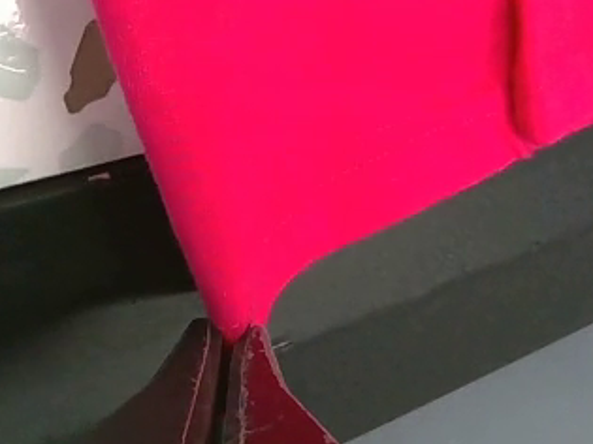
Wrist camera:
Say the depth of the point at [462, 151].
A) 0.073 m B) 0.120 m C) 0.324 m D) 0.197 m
D
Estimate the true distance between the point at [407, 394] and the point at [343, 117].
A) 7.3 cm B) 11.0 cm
B
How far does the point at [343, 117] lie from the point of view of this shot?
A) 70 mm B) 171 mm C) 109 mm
B
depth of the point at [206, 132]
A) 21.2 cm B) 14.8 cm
B
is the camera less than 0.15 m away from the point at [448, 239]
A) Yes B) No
B
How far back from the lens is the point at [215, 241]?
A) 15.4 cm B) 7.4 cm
A
